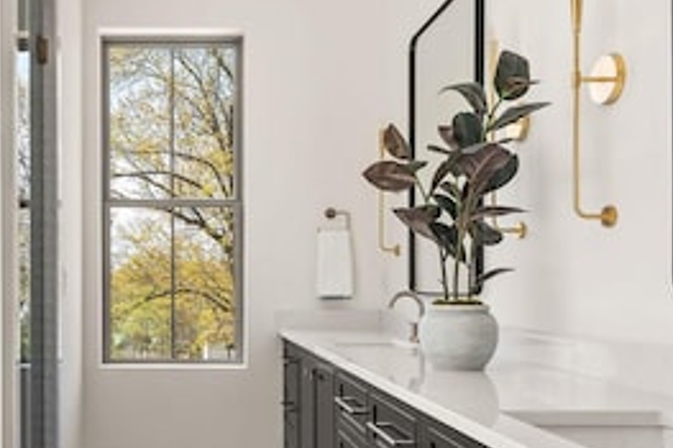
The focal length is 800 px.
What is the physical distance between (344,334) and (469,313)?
5.20 feet

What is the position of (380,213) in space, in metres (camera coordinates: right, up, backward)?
(0.18, 0.04, -3.97)

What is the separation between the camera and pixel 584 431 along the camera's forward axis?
167 cm

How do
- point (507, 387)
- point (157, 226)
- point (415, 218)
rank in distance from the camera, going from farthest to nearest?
point (157, 226)
point (415, 218)
point (507, 387)

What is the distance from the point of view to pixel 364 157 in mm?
4125

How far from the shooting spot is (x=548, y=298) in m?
2.46

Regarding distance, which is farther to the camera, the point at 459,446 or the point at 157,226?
the point at 157,226

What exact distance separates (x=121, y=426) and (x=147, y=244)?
0.92 metres

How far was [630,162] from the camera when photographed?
2085mm

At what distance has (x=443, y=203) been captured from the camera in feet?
8.22

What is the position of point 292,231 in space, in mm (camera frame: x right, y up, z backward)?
(-233, -42, -4016)

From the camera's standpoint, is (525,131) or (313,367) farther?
(313,367)

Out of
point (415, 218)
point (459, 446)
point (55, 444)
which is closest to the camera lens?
point (459, 446)

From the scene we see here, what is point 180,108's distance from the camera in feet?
13.3

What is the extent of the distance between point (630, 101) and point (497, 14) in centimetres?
87

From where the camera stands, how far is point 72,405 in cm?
342

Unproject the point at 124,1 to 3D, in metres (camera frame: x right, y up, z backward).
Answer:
(-1.07, 1.11, -3.93)

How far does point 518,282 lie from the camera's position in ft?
8.76

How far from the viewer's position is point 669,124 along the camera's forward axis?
1.95 m

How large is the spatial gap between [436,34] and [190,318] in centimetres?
177

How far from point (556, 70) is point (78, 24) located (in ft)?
7.43

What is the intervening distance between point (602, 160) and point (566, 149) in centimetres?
21

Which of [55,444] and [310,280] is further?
[310,280]
